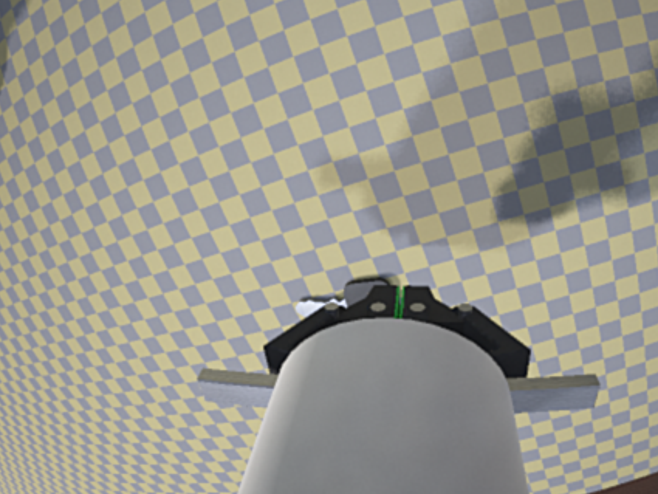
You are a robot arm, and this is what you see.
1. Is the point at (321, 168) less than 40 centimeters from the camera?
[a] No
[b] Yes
b
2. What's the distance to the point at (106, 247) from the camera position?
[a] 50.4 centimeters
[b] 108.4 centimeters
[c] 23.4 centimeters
c
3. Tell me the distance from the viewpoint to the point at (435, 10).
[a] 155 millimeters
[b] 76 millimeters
a
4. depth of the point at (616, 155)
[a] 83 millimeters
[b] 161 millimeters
b
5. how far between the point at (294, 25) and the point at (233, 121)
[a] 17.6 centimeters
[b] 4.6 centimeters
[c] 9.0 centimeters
b
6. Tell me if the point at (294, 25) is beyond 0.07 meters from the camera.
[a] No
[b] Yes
b
